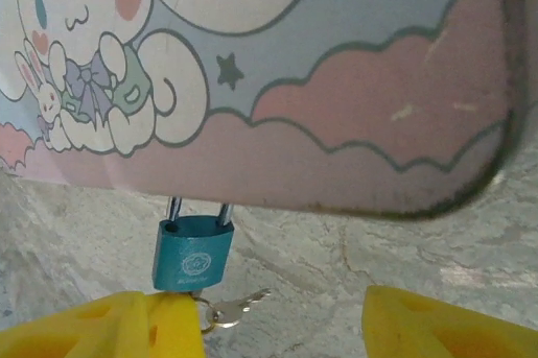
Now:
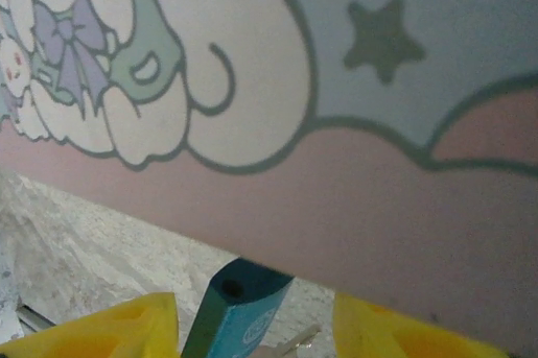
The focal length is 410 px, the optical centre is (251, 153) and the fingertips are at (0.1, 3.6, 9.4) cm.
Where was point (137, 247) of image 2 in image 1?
[130, 270]
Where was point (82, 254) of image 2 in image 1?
[81, 282]
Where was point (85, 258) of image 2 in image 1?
[84, 286]
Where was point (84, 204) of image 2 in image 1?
[85, 233]
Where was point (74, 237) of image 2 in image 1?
[75, 266]
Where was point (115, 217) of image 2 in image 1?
[112, 244]
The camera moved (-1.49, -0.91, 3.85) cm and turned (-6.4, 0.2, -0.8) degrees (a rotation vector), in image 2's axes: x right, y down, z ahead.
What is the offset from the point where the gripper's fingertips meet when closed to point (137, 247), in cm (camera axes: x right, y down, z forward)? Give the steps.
Same point in image 1: (130, 270)
Lens distortion: small
Without the rotation = (130, 270) rotated by (6.4, -0.2, 0.8) degrees = (130, 220)
Parallax in y = 220 - 247 = -27 px
Pixels from centre = 220 - 153 = 67 px
Depth = (focal length * move down - pixels from centre * move ahead) / parallax = (410 * (-0.91) - 67 * 3.85) / (-27) = (-373.1 - 257.95) / (-27) = -631.05 / (-27) = 23.4 cm
Right of the camera = (x - centre x) * depth / focal length = (137 - 251) * 23.4 / 410 = -6.5 cm
Down from the camera = (y - centre y) * depth / focal length = (247 - 153) * 23.4 / 410 = 5.4 cm
Offset = (right, down, depth) - fingertips = (-6.5, 5.4, 23.4) - (0.1, 3.6, 9.4) = (-6.6, 1.8, 14.0) cm
Is that point where the fingertips would close? no
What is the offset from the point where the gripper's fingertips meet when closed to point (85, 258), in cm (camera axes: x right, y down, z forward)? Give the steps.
Same point in image 1: (84, 286)
Lens distortion: small
Without the rotation = (84, 286) rotated by (6.4, -0.2, 0.8) degrees = (86, 235)
Parallax in y = 235 - 258 = -23 px
Pixels from centre = 235 - 153 = 82 px
Depth = (focal length * move down - pixels from centre * move ahead) / parallax = (410 * (-0.91) - 82 * 3.85) / (-23) = (-373.1 - 315.7) / (-23) = -688.8 / (-23) = 29.9 cm
Right of the camera ~ -12.3 cm
Down from the camera ~ 7.7 cm
Offset = (right, down, depth) - fingertips = (-12.3, 7.7, 29.9) - (0.1, 3.6, 9.4) = (-12.4, 4.1, 20.5) cm
Is that point where the fingertips would close? no
